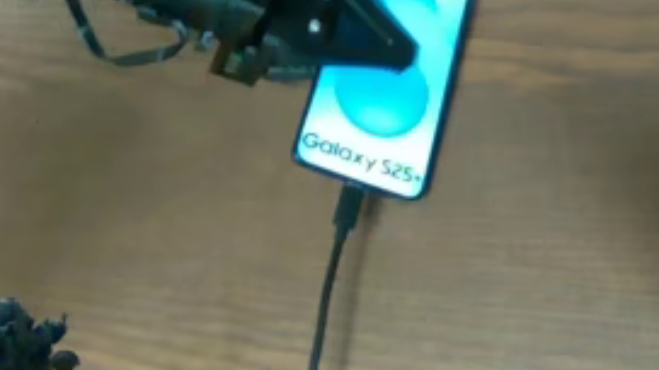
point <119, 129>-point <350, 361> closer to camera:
point <350, 361>
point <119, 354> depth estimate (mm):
448
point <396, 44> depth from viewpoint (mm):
421
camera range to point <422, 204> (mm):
428
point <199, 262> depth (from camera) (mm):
456
